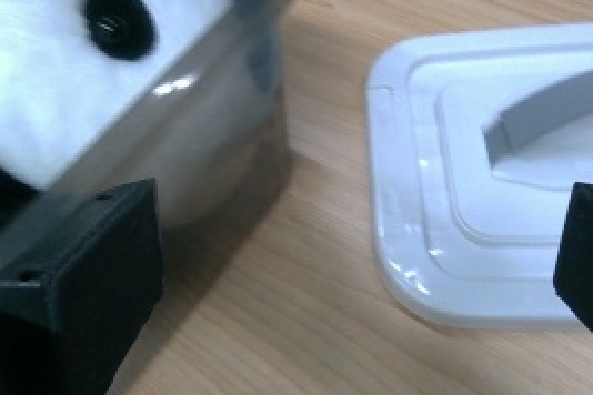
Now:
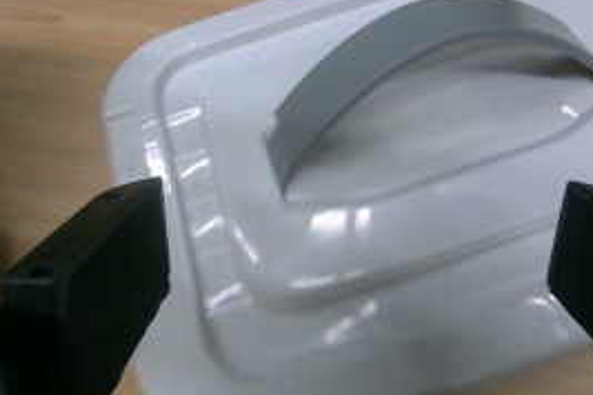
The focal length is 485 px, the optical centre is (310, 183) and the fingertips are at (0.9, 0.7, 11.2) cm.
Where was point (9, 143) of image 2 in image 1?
[292, 86]
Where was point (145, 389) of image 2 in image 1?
[384, 258]
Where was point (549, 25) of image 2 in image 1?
out of view
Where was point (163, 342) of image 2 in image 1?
[400, 240]
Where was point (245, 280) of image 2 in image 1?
[455, 217]
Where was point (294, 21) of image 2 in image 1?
[516, 51]
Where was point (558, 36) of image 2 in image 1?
out of view
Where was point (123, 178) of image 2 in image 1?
[376, 130]
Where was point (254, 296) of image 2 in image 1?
[460, 229]
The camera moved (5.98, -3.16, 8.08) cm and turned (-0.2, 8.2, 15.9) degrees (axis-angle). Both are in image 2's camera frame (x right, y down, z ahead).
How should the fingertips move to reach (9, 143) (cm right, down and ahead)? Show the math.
Match in image 1: (292, 86)
Lens distortion: small
Corrected for the turn = (292, 86) rotated by (0.2, -8.2, -15.9) degrees = (196, 101)
Disparity in x = 196 - 9 = 187 px
Pixels from centre = 196 - 310 = -114 px
Depth = (focal length * move right - pixels from centre * move ahead) / disparity = (485 * 5.98 - (-114) * 8.08) / 187 = (2900.3 - (-921.12)) / 187 = 3821.42 / 187 = 20.4 cm
Right of the camera = (x - centre x) * depth / focal length = (9 - 310) * 20.4 / 485 = -12.7 cm
Down from the camera = (y - centre y) * depth / focal length = (143 - 183) * 20.4 / 485 = -1.7 cm
Offset = (right, down, depth) - fingertips = (-12.7, -1.7, 20.4) - (0.9, 0.7, 11.2) = (-13.6, -2.4, 9.2) cm
Between the fingers? no
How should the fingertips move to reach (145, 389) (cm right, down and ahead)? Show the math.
Match in image 1: (384, 258)
Lens distortion: small
Corrected for the turn = (384, 258) rotated by (0.2, -8.2, -15.9) degrees = (332, 242)
Disparity in x = 332 - 145 = 187 px
Pixels from centre = 332 - 310 = 22 px
Depth = (focal length * move right - pixels from centre * move ahead) / disparity = (485 * 5.98 - 22 * 8.08) / 187 = (2900.3 - 177.76) / 187 = 2722.54 / 187 = 14.6 cm
Right of the camera = (x - centre x) * depth / focal length = (145 - 310) * 14.6 / 485 = -5.0 cm
Down from the camera = (y - centre y) * depth / focal length = (389 - 183) * 14.6 / 485 = 6.2 cm
Offset = (right, down, depth) - fingertips = (-5.0, 6.2, 14.6) - (0.9, 0.7, 11.2) = (-5.9, 5.5, 3.4) cm
Between the fingers? no
